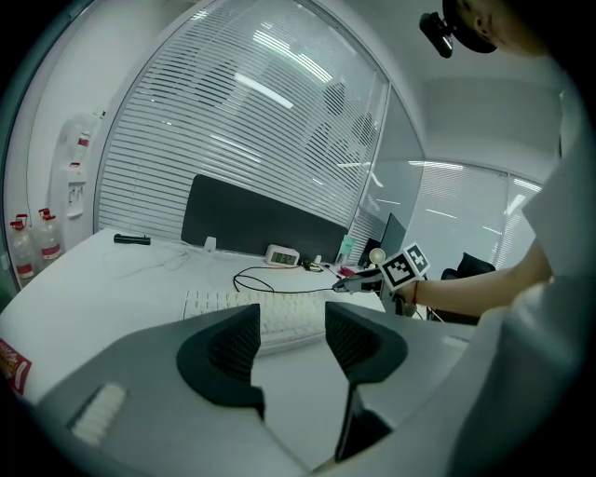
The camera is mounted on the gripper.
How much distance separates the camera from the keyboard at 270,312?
Roughly 267 mm
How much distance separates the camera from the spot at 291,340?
Roughly 219 mm
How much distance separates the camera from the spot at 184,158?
Roughly 359 mm
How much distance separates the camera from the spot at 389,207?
Roughly 1136 mm
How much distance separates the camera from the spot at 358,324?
Roughly 61 mm
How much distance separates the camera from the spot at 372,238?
Roughly 1096 mm
